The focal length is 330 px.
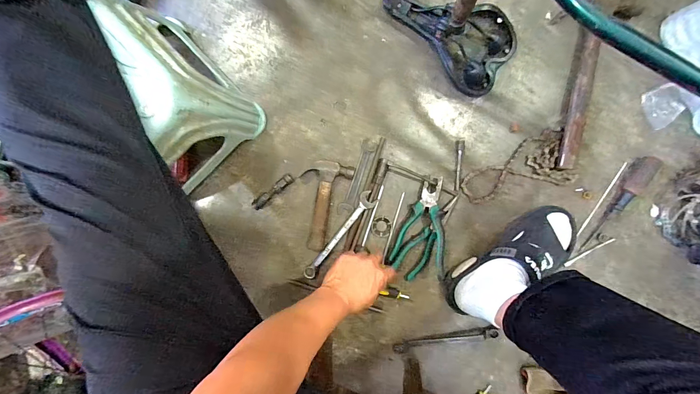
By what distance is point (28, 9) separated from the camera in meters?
0.380

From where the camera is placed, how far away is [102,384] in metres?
0.322

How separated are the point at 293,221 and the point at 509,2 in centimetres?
57.7

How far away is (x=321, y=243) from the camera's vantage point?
64.6cm

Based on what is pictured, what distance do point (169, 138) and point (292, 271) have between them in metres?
0.344

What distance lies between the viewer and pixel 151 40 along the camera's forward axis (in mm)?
448

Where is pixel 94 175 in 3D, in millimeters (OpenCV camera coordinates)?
(-270, -22, 348)

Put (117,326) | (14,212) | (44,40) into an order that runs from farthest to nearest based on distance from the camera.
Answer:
1. (14,212)
2. (44,40)
3. (117,326)

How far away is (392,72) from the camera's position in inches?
24.86

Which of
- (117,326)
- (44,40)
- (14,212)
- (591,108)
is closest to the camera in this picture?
(117,326)

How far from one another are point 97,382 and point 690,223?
0.953 meters

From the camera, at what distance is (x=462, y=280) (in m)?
0.609

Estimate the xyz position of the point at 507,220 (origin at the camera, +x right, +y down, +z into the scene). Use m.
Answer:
(0.314, 0.048, 0.655)

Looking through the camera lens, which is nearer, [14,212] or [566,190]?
[14,212]

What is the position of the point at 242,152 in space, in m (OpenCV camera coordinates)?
(-0.210, -0.087, 0.648)

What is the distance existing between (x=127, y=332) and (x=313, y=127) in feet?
1.431

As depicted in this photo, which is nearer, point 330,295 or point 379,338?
point 330,295

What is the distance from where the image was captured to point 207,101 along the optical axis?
48.0cm

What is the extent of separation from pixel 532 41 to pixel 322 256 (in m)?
0.565

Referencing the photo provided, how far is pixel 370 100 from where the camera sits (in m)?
0.636

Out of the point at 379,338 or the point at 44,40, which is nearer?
the point at 44,40

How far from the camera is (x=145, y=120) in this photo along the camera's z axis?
43.2cm

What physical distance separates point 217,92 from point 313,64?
0.199m
